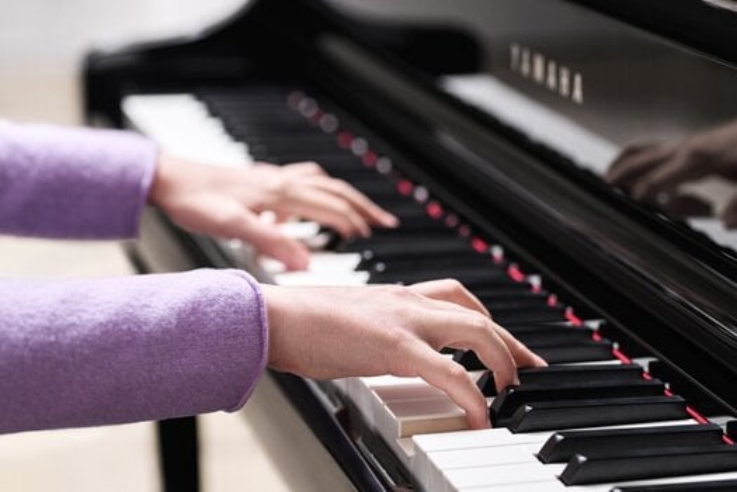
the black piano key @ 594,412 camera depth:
93.9 cm
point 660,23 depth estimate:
101.3 cm
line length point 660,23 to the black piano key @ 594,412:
20.0 cm
